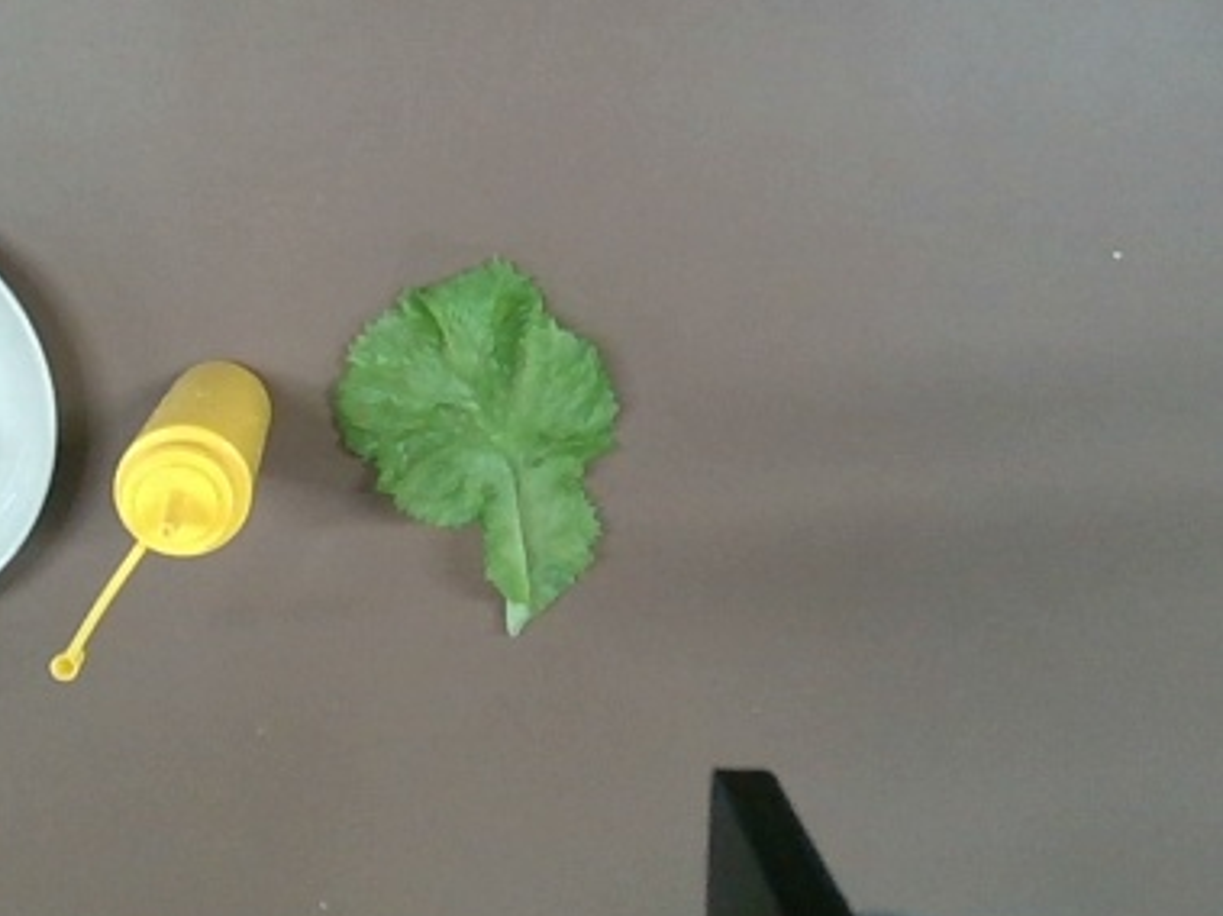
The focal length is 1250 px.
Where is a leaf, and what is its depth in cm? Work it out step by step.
Pixel: (475, 404)
Edge pixels: (388, 310), (597, 540)
Apparent size = √((597 − 388)² + (540 − 310)²) = 311 px
True size ≈ 13.9 cm
Distance from the camera = focal length × true size ÷ apparent size = 1250 × 13.9 ÷ 311 = 55.9 cm
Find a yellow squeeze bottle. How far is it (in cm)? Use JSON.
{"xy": [188, 469], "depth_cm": 42.8}
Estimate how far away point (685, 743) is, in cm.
60.1
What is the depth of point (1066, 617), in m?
0.592
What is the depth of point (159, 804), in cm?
60.5
